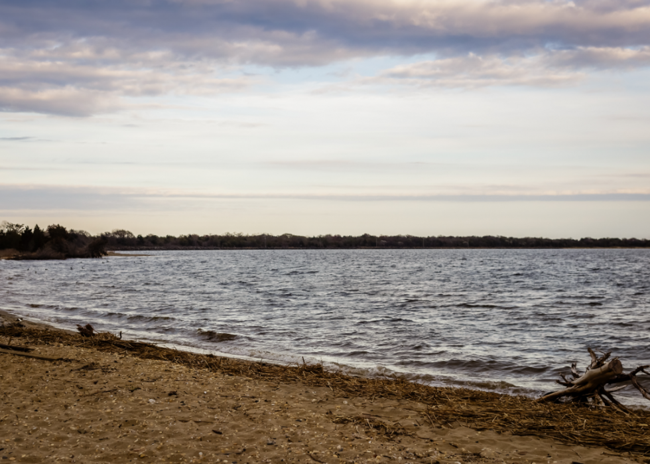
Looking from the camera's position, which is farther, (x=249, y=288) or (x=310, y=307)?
(x=249, y=288)

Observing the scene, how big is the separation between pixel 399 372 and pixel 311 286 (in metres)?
26.1

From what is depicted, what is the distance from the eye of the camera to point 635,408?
875cm

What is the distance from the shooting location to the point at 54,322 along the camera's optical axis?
18703mm

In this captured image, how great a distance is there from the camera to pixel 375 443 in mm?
6039

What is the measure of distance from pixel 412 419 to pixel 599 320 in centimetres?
1632

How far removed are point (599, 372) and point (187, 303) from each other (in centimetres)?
2090

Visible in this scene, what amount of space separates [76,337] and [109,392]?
20.2 feet

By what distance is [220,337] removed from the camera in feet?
52.2

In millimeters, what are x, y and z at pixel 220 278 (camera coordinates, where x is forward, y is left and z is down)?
(46469, 9606, 4269)

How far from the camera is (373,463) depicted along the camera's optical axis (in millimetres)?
5449

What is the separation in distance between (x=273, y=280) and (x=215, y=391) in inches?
1438

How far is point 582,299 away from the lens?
1132 inches

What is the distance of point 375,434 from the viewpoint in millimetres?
6359

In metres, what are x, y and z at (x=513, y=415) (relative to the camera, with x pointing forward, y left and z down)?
(7.25, -2.70, 2.63)

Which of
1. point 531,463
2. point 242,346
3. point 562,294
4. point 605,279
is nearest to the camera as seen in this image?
point 531,463

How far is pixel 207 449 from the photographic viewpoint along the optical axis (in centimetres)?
570

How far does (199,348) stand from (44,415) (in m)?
7.65

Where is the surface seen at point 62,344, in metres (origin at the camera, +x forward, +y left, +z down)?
(11.92, 6.20, 2.66)

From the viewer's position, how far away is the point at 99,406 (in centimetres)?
707

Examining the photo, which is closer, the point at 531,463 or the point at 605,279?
the point at 531,463

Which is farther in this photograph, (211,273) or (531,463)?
(211,273)

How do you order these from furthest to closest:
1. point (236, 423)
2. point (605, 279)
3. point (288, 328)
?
point (605, 279) > point (288, 328) > point (236, 423)
